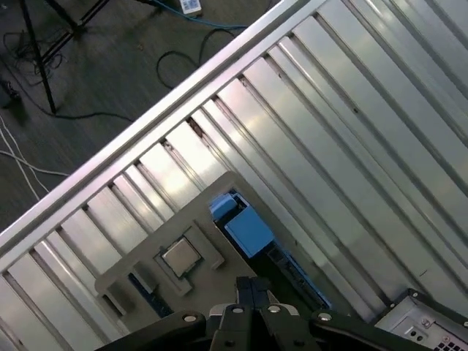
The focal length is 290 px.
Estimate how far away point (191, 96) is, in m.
0.351
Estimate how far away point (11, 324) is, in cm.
33.3
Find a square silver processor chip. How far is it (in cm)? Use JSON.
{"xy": [180, 256], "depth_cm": 32.0}
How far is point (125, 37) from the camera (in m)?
1.186
